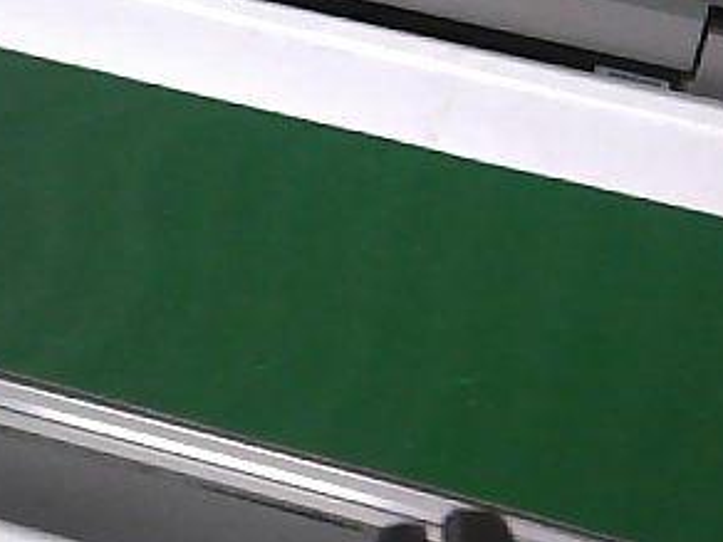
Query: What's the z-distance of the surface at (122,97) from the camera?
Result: That's 453 millimeters.
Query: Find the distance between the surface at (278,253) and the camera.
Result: It's about 396 millimeters away.
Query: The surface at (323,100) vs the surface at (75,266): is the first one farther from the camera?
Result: yes
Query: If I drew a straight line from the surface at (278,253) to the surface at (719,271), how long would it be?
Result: 146 millimeters or so.
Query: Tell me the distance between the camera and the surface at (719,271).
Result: The depth is 399 millimeters.
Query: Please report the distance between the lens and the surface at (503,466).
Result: Depth: 336 millimeters.
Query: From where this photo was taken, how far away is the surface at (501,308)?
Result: Roughly 382 millimeters.
